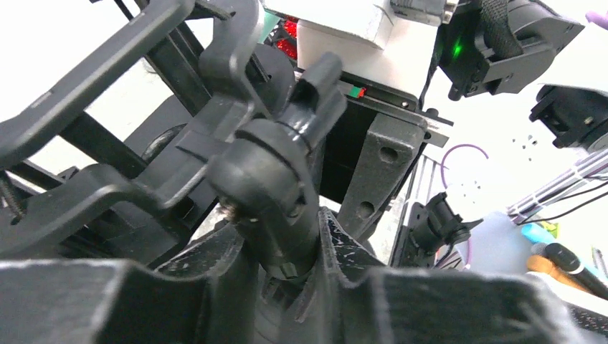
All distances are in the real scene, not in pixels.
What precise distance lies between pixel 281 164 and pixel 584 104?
44.1 centimetres

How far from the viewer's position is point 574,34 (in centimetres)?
20.5

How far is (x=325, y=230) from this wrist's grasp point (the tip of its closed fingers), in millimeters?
44

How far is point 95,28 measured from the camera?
1.973 ft

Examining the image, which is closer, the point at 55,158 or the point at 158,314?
the point at 158,314

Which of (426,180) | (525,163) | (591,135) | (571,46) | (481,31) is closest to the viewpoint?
(481,31)

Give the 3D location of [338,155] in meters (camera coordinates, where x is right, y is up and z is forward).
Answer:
(0.018, 0.009, 0.155)

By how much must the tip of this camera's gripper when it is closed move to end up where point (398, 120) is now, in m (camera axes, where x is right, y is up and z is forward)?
(0.047, 0.041, -0.015)

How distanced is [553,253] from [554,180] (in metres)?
0.179

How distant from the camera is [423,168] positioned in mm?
823

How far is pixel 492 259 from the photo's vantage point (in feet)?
2.293

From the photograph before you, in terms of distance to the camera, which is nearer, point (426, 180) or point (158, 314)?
point (158, 314)

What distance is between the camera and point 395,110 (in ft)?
0.442

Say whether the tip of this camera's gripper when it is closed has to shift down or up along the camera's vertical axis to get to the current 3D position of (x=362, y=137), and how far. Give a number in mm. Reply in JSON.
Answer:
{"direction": "up", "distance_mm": 35}

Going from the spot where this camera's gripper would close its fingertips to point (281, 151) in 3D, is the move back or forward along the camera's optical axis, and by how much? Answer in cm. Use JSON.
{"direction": "back", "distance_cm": 7.3}

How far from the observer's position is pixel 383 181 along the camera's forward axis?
0.144 meters

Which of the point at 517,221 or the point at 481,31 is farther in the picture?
the point at 517,221

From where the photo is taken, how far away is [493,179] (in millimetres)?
468

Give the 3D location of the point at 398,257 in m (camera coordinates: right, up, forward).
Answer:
(0.189, -0.166, 0.614)

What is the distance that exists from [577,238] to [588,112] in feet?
2.157

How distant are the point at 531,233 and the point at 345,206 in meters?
0.833

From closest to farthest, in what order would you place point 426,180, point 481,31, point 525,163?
point 481,31, point 525,163, point 426,180

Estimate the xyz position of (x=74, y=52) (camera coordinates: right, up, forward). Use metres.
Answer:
(-0.438, 0.233, 0.587)

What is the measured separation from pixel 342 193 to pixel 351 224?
0.057 ft

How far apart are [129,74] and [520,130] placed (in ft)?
2.440

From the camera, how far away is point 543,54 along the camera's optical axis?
19.4 cm

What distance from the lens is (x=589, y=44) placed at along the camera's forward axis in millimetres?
236
